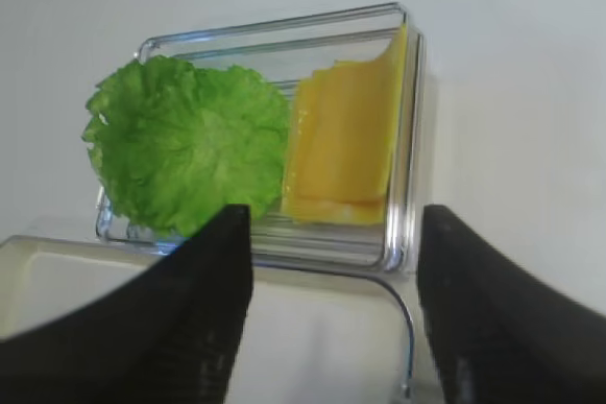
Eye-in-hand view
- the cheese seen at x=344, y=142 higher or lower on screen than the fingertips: Higher.
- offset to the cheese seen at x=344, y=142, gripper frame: 0.6 centimetres to the right, 4.0 centimetres down, 16.0 centimetres forward.
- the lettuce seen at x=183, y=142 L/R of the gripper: Left.
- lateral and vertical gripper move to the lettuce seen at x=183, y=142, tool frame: 10.1 centimetres to the left, 6.1 centimetres down.
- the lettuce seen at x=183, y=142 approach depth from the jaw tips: 21.3 centimetres.
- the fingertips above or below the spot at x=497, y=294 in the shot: Above.
